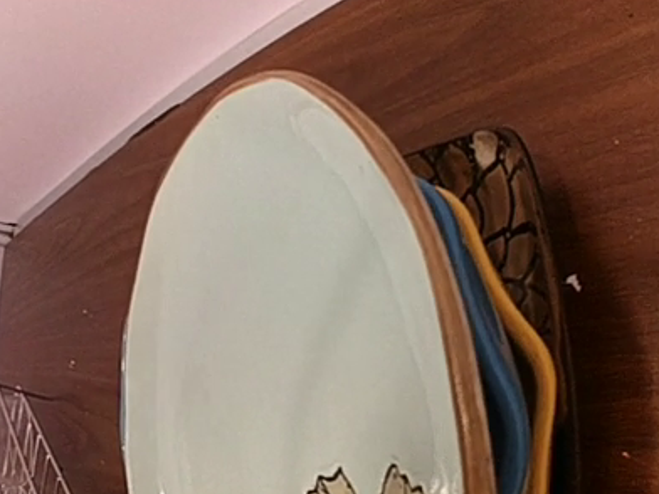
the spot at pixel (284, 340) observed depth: 16 centimetres
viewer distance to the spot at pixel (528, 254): 15 centimetres
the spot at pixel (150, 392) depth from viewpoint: 22 centimetres
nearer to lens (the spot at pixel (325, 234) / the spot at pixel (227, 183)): The spot at pixel (325, 234)
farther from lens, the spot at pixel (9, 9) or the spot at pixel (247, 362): The spot at pixel (9, 9)
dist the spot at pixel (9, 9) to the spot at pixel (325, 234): 31 centimetres
